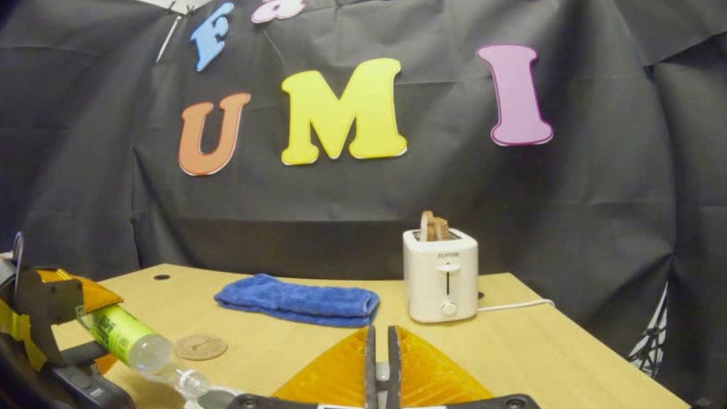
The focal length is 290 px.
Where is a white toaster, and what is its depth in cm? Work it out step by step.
Location: (439, 260)
Opposite edges: (405, 277), (478, 273)
Apparent size = √((478 - 405)² + (277 - 273)²) = 73 px
Actual size ≈ 12.9 cm
Depth = focal length × actual size / apparent size = 290 × 12.9 / 73 = 51.2 cm
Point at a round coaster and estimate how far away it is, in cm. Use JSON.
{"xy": [198, 347], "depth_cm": 34.1}
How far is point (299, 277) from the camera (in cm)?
77.6
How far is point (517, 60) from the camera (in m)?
0.63
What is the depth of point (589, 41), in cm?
57.4
